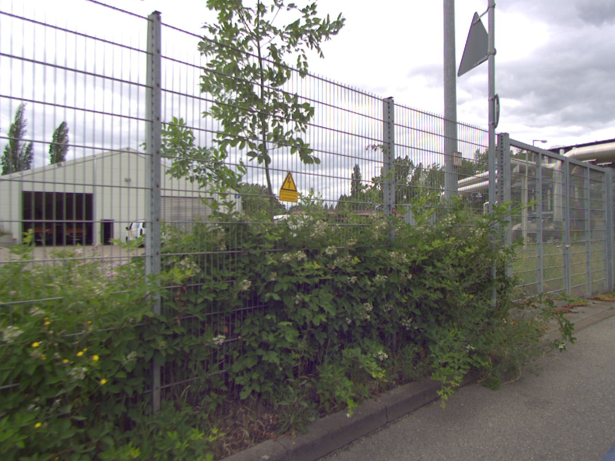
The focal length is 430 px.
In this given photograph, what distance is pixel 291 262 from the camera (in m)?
3.32

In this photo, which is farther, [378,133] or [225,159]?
[378,133]

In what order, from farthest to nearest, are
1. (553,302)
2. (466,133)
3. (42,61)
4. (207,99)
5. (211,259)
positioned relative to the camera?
1. (553,302)
2. (466,133)
3. (211,259)
4. (207,99)
5. (42,61)

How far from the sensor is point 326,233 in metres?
3.74

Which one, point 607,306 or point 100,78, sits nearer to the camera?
point 100,78

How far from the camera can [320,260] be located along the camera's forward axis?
12.2 ft

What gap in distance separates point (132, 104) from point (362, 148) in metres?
2.07

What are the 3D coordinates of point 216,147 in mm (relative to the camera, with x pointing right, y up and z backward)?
(-730, 643, -3438)

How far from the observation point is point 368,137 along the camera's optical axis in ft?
13.5

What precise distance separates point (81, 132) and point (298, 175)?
1.68 meters

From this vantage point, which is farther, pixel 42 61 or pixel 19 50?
pixel 42 61

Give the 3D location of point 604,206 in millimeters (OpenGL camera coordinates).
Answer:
(6175, 488, -9318)

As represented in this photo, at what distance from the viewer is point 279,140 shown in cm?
336

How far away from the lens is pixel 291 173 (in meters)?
3.34

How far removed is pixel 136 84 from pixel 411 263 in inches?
124

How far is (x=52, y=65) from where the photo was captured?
2.21 m

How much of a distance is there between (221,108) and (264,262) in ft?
3.72

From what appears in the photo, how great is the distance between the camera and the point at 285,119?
342cm

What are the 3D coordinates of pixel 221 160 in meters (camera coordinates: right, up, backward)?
(-0.72, 0.56, -3.57)

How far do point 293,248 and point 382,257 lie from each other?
0.98 meters

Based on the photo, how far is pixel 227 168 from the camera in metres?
3.82

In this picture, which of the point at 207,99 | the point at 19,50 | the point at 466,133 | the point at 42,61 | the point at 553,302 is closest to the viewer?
the point at 19,50

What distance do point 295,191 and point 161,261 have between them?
3.79 feet
